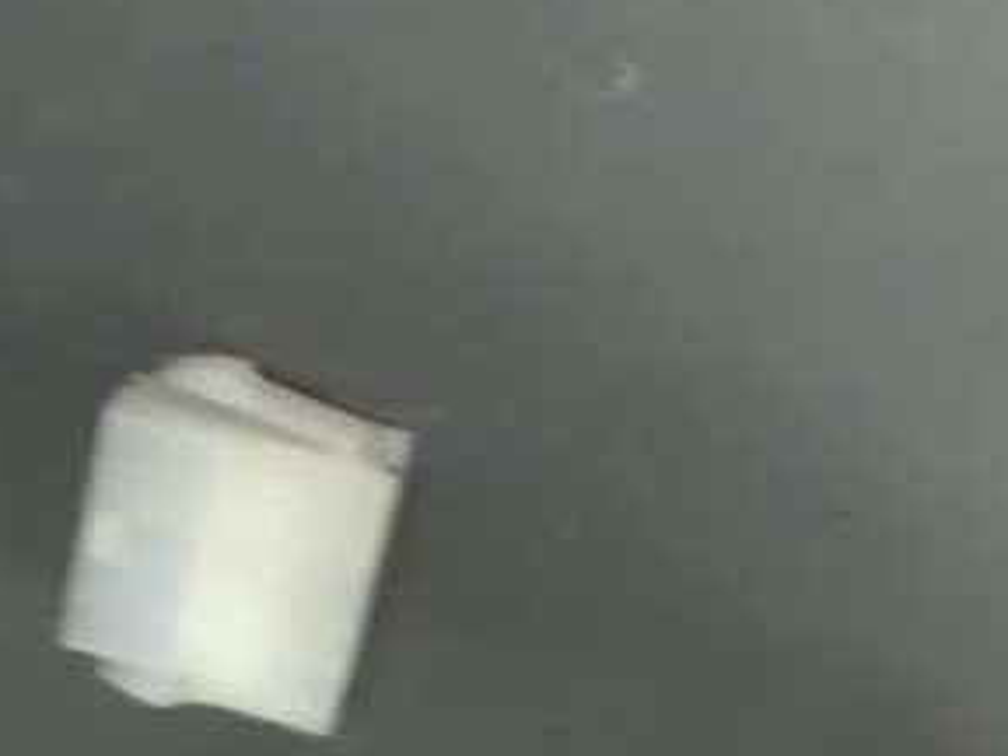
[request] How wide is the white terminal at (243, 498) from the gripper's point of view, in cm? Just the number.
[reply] 2.5
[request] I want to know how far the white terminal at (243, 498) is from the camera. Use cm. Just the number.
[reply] 17.5
